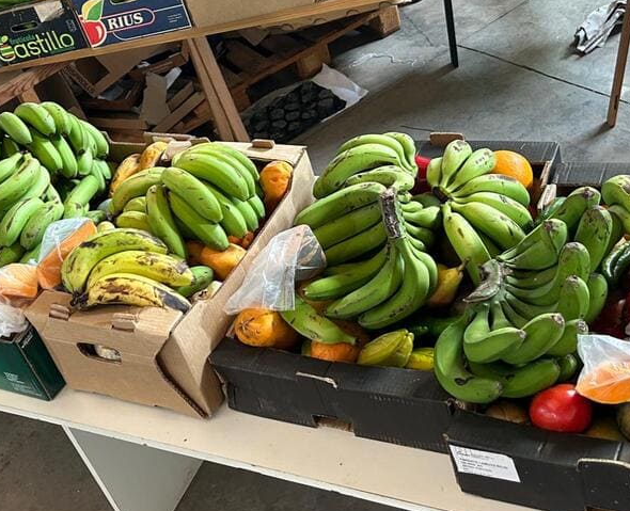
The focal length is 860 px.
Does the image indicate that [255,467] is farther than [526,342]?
Yes

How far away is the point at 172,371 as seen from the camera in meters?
1.80

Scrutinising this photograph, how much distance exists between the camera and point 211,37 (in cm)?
445

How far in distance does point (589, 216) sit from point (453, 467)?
0.52 meters

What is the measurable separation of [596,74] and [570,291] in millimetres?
2757

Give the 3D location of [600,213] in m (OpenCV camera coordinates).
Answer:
(0.48, -0.07, 1.46)

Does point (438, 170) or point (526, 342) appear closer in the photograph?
point (526, 342)

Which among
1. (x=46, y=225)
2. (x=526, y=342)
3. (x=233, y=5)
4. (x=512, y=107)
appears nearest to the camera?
(x=526, y=342)

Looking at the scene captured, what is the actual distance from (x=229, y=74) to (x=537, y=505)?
10.4ft

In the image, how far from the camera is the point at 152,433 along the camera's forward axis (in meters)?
1.91

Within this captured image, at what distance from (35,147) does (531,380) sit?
1406 mm

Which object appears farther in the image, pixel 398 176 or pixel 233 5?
pixel 233 5

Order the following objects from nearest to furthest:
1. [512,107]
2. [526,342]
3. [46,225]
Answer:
1. [526,342]
2. [46,225]
3. [512,107]

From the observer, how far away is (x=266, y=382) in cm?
173

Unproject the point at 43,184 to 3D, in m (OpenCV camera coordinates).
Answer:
(-0.68, -0.18, 2.12)

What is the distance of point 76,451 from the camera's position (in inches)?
118

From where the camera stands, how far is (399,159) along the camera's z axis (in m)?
1.93

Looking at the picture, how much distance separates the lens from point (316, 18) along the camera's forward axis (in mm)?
3929

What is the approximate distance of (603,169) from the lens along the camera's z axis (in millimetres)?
1894

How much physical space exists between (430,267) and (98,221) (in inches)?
34.5

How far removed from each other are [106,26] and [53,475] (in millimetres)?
1688

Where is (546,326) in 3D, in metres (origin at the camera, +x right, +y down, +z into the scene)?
(0.37, 0.11, 1.38)

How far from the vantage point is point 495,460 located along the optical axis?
146 centimetres
